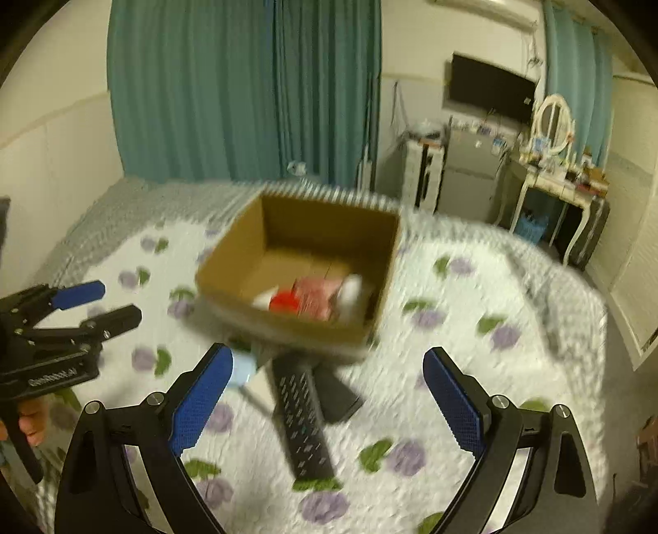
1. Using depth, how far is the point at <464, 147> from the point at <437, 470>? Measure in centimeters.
Close to 181.3 cm.
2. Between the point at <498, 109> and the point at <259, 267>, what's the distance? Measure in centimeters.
Just about 213.9 cm.
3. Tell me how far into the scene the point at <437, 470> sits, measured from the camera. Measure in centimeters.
That's 17.9 cm.
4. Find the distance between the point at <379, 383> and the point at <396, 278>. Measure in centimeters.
I'd say 17.5 cm.
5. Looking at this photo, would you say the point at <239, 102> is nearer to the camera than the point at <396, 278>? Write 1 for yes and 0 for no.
0
